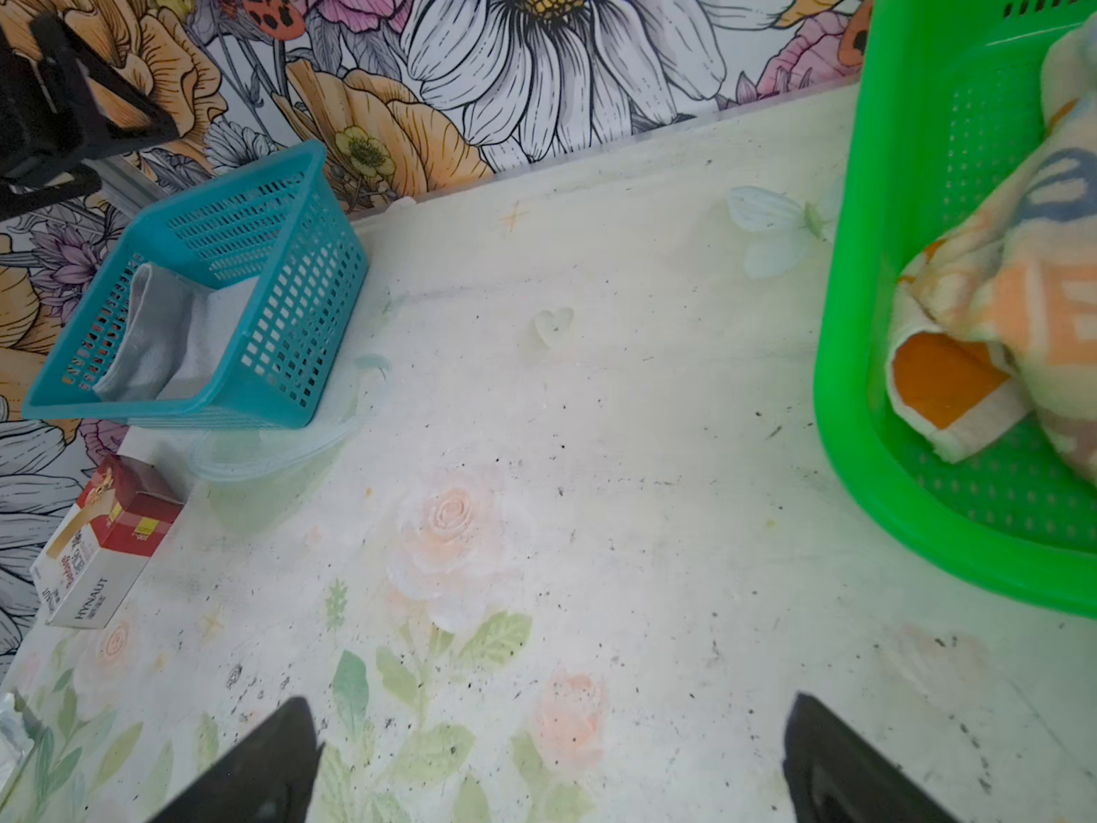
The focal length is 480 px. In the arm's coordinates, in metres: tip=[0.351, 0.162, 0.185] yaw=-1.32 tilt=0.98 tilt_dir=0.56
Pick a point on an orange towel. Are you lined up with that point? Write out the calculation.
Orange towel: at (942, 384)
Going straight down, the gripper lands at: (692, 703)
Gap right in the picture ~ 0.138 m
Gap up in the picture ~ 0.128 m
Picture right, in the arm's axes = (cos(yaw), sin(yaw)) = (cos(-1.32), sin(-1.32)) = (0.248, -0.969)
Picture up, in the arm's axes = (-sin(yaw), cos(yaw)) = (0.969, 0.248)
Move = gap right * picture right + gap up * picture up = 0.138 * (0.248, -0.969) + 0.128 * (0.969, 0.248) = (0.158, -0.102) m
Goal = tip + move = (0.351, 0.162) + (0.158, -0.102) = (0.509, 0.060) m
Length of the move = sqrt(0.158**2 + (-0.102)**2) = 0.188 m
Lined up (within 0.02 m)? 0.188 >= 0.02, so no
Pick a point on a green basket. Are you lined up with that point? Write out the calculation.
Green basket: at (861, 295)
Going straight down, the gripper lands at: (692, 703)
Gap right in the picture ~ 0.098 m
Gap up in the picture ~ 0.133 m
Picture right, in the arm's axes = (cos(yaw), sin(yaw)) = (cos(-1.32), sin(-1.32)) = (0.248, -0.969)
Picture up, in the arm's axes = (-sin(yaw), cos(yaw)) = (0.969, 0.248)
Move = gap right * picture right + gap up * picture up = 0.098 * (0.248, -0.969) + 0.133 * (0.969, 0.248) = (0.153, -0.062) m
Goal = tip + move = (0.351, 0.162) + (0.153, -0.062) = (0.504, 0.100) m
Length of the move = sqrt(0.153**2 + (-0.062)**2) = 0.165 m
Lined up (within 0.02 m)? 0.165 >= 0.02, so no
